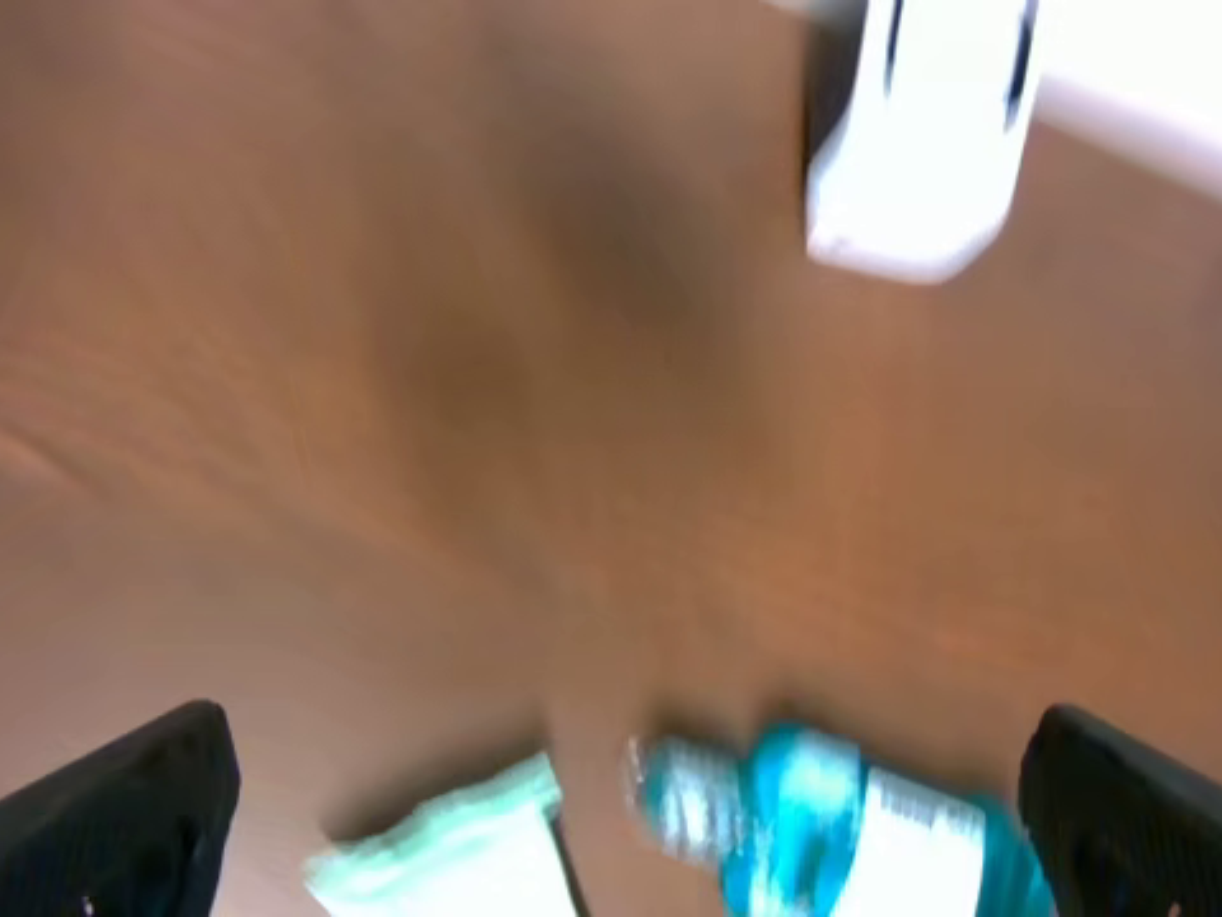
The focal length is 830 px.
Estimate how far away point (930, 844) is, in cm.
33.1
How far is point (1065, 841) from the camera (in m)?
0.087
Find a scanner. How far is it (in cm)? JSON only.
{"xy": [922, 128], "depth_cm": 37.3}
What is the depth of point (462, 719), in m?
0.322
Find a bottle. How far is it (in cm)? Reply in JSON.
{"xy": [859, 816], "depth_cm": 33.0}
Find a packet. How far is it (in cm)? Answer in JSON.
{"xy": [451, 841], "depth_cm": 30.7}
